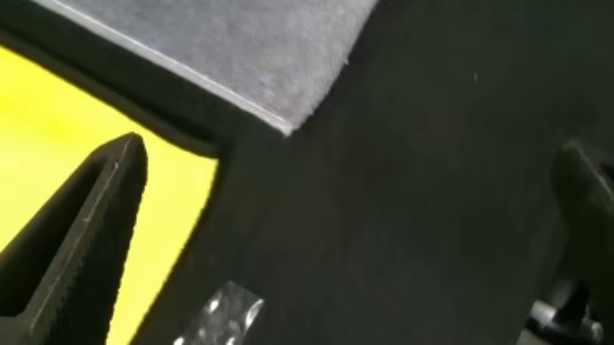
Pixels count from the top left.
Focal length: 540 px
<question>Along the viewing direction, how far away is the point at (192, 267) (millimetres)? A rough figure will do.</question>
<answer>283</answer>
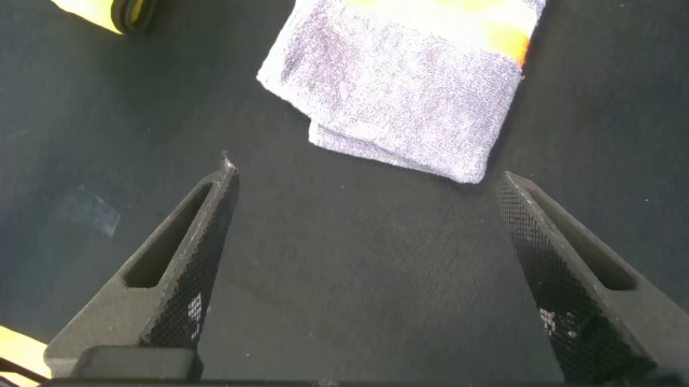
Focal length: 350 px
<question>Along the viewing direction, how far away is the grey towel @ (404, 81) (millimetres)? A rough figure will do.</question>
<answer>244</answer>
